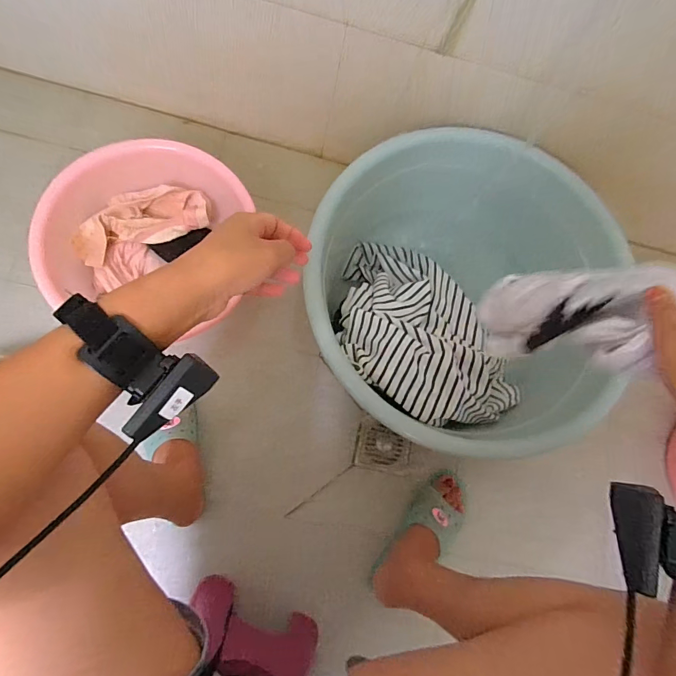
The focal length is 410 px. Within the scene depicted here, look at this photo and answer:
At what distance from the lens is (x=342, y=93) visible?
73.1 cm

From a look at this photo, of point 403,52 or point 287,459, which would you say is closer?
point 403,52

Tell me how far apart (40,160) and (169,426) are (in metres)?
0.68

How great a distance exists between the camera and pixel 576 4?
536mm

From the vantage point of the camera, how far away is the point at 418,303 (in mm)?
692

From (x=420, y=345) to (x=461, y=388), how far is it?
3.42 inches

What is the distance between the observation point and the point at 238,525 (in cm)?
69.8

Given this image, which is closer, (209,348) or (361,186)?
(361,186)

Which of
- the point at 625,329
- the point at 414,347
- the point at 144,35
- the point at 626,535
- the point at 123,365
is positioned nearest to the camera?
the point at 123,365

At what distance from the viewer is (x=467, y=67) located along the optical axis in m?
0.65

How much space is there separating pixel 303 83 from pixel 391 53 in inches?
6.54

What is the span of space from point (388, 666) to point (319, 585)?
273 millimetres

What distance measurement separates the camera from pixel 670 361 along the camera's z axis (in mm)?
343

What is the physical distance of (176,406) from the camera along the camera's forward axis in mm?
279

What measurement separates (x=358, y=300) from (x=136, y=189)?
48.7 centimetres

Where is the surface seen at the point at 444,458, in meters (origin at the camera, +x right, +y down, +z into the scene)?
(0.195, 0.225, 0.764)

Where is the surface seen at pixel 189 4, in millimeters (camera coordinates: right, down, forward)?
(-238, -528, 641)

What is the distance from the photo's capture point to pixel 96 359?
0.24m

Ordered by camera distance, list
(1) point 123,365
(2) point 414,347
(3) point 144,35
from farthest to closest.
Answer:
(3) point 144,35 → (2) point 414,347 → (1) point 123,365

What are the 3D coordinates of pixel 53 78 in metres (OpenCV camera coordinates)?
(-0.604, -0.549, 0.833)

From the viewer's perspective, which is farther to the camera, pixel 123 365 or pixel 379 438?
pixel 379 438

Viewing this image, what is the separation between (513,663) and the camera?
402 millimetres

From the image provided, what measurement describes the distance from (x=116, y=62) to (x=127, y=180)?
22.5 centimetres
